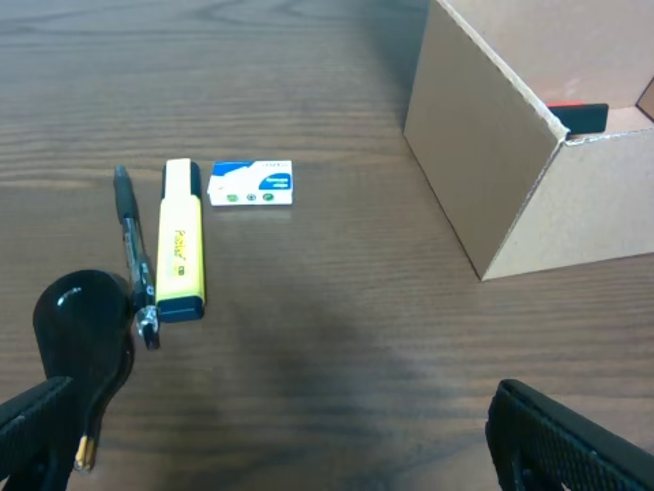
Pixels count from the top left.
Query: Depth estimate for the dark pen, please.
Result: 282 mm.
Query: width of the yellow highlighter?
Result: 25 mm.
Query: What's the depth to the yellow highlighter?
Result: 249 mm.
